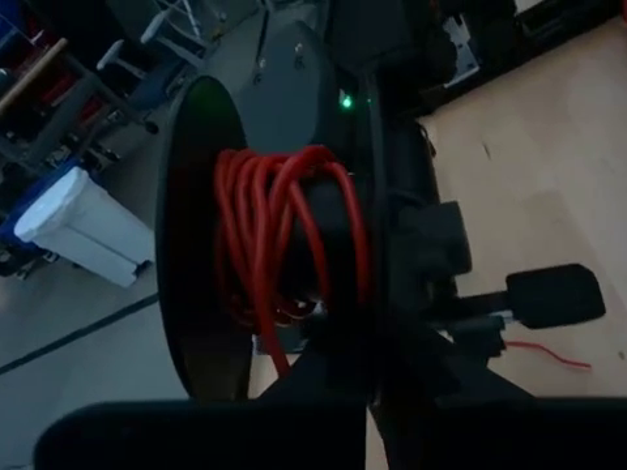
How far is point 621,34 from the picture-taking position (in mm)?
422

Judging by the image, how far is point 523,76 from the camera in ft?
1.554

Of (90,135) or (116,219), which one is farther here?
(90,135)

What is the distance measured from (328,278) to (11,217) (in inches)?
132.70

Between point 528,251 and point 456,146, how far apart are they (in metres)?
0.170

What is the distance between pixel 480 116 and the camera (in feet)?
1.564

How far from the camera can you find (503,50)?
0.477 m

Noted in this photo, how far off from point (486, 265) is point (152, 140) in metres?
4.068

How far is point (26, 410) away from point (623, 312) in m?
2.928

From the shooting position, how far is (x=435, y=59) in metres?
0.235

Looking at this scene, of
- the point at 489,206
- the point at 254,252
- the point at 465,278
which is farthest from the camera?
the point at 489,206

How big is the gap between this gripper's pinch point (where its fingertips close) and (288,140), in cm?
10.6

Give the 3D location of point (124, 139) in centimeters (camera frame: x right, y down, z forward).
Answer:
(-188.7, -96.1, 433.6)

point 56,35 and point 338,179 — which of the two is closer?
point 338,179

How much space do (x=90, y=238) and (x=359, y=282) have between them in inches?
99.54

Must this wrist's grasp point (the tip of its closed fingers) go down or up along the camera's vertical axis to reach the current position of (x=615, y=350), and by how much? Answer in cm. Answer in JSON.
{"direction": "down", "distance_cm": 5.7}

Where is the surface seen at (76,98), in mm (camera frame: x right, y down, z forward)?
(-1856, -1070, 3405)

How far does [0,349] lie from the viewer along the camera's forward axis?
10.342ft

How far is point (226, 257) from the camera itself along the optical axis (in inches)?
4.08

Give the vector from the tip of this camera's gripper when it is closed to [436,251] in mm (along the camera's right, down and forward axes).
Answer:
(34, -13, 62)

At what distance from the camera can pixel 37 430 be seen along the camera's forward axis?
7.279 ft

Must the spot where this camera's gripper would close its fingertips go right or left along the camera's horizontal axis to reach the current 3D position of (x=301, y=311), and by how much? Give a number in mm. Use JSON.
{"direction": "left", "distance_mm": 19}

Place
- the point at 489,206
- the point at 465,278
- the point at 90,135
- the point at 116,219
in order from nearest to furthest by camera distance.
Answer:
1. the point at 465,278
2. the point at 489,206
3. the point at 116,219
4. the point at 90,135

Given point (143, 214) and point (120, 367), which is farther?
point (143, 214)

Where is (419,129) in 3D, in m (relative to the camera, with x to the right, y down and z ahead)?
(0.067, -0.066, 0.262)

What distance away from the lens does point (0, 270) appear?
371.5 cm
